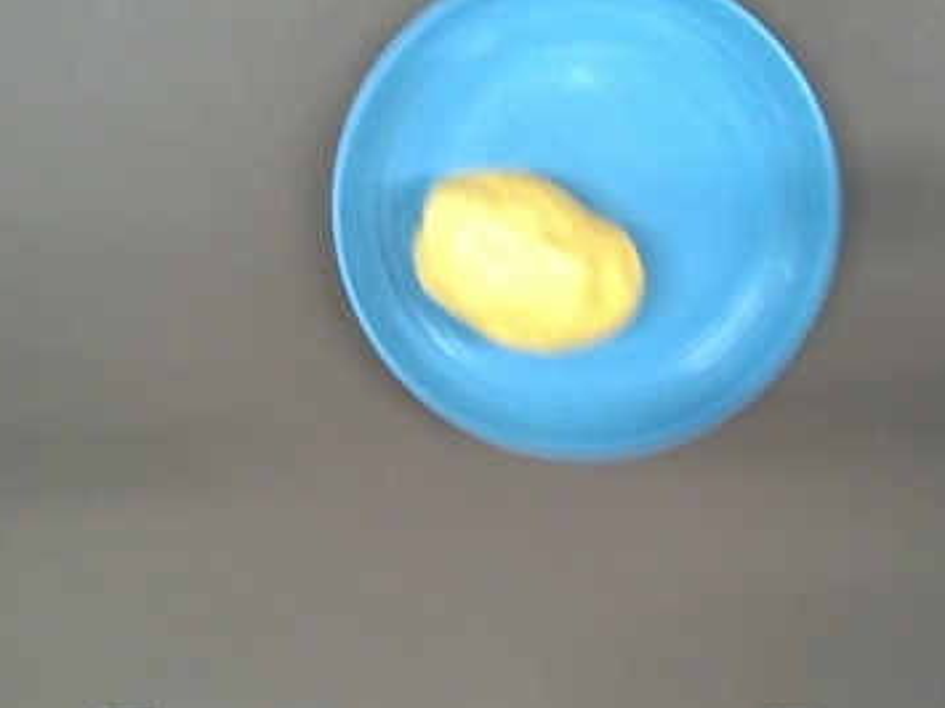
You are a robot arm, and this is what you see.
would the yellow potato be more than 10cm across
no
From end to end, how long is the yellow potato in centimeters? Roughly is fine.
approximately 9cm
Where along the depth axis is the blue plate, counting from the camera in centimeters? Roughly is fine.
approximately 41cm
